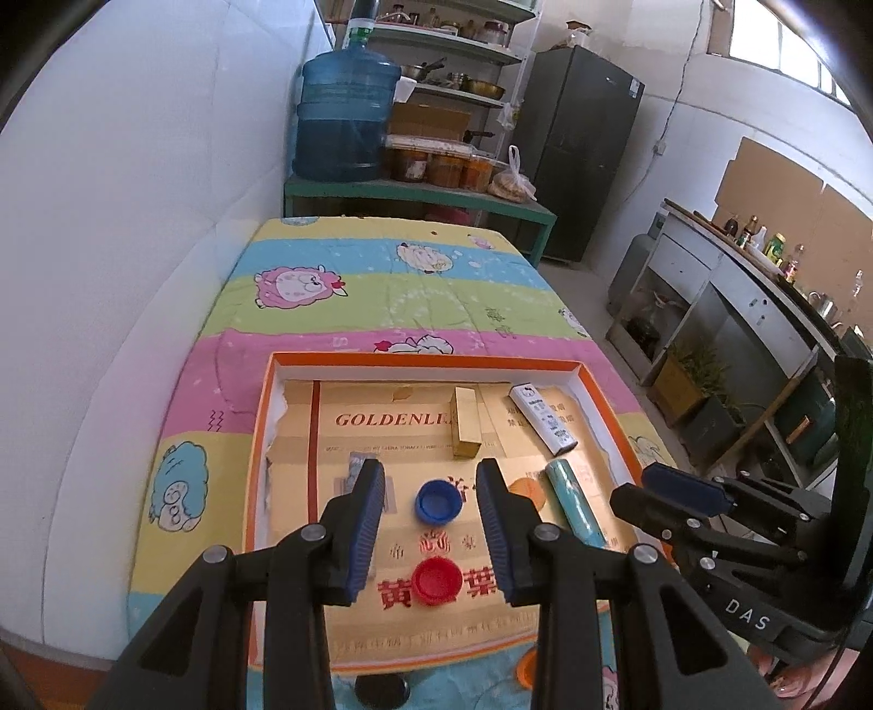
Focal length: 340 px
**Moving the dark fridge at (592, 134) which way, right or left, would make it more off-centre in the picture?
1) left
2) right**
2)

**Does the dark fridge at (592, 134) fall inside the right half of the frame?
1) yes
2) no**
1)

